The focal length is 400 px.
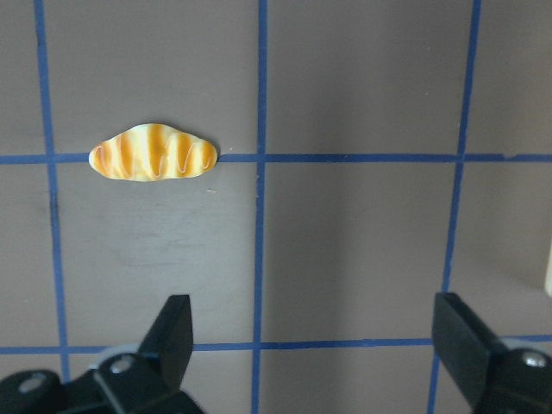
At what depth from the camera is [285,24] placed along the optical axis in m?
0.446

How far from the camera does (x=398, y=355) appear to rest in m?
0.537

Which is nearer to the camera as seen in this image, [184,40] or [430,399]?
[184,40]

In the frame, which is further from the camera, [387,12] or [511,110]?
[511,110]

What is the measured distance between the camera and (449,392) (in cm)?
55.3

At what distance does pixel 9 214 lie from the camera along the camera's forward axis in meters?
0.471

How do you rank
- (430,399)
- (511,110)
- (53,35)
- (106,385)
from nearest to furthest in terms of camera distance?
(106,385)
(53,35)
(511,110)
(430,399)

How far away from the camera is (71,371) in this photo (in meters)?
0.516

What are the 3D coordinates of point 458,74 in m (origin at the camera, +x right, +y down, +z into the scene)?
(0.203, -0.152, 0.467)

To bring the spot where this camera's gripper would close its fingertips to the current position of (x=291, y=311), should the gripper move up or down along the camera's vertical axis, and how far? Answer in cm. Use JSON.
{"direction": "down", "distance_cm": 9.7}

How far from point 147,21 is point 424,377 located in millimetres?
561

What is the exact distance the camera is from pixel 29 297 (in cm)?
49.3

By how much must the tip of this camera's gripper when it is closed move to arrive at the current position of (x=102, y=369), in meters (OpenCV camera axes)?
(-0.055, 0.001, -0.062)

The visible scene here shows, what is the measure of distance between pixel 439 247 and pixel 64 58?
1.612ft

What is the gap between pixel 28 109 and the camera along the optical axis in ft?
1.473

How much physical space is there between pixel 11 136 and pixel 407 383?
580 millimetres

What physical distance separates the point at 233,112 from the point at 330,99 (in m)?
0.113

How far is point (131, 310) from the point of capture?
1.653 feet

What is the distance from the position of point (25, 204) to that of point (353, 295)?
1.345ft

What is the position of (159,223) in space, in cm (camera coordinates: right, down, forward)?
(-14.7, 2.2, 48.3)

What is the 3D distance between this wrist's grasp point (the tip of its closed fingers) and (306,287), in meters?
0.357

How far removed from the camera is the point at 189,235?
1.602 feet

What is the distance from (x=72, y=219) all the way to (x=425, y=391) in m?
0.509

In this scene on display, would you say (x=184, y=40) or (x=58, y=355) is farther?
(x=58, y=355)

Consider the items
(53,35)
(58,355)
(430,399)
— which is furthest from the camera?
(430,399)

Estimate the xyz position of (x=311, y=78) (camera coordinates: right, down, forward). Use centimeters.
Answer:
(3.3, -14.5, 45.9)

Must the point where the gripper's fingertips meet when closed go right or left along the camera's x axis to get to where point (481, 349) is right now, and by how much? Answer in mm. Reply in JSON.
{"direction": "right", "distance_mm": 42}
